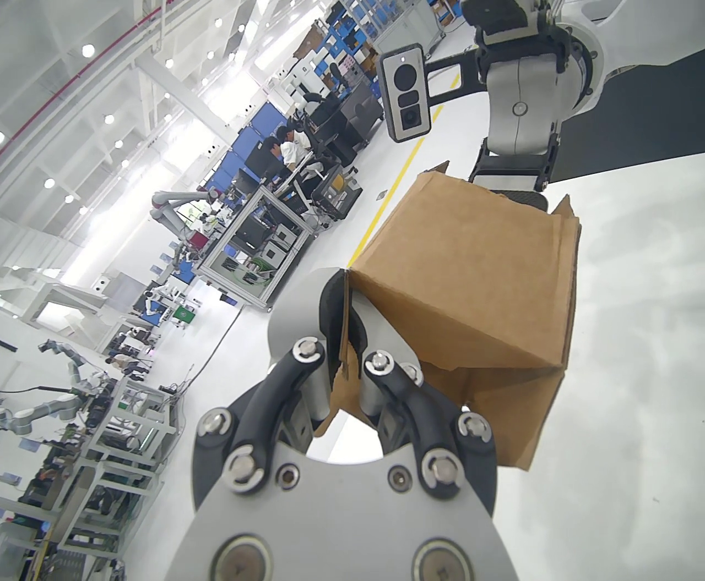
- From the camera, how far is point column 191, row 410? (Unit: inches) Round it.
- Around 128 inches
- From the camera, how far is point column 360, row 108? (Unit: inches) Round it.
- Around 155 inches
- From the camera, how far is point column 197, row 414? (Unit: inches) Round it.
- Around 121 inches
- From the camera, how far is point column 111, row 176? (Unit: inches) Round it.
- Around 274 inches
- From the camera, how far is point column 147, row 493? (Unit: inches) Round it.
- Around 107 inches
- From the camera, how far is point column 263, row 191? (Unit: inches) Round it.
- Around 118 inches
